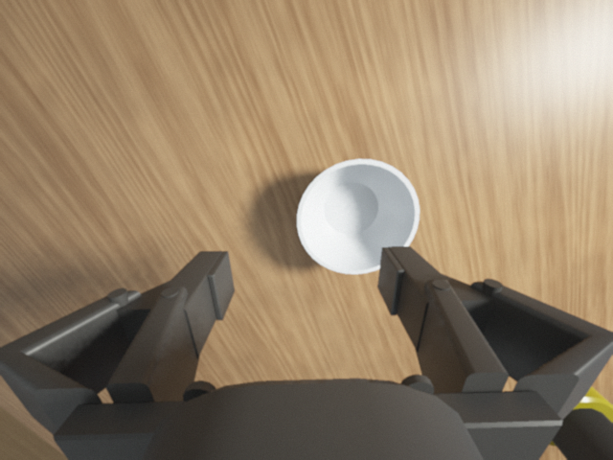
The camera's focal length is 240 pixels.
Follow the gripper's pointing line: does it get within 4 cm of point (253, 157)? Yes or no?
No
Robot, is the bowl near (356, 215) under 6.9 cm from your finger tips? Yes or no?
No
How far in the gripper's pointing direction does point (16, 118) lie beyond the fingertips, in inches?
4.8 in
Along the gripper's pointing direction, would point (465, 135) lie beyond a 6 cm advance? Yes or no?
Yes
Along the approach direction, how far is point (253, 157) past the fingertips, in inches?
4.5 in
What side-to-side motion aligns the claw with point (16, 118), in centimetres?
22.4 cm left
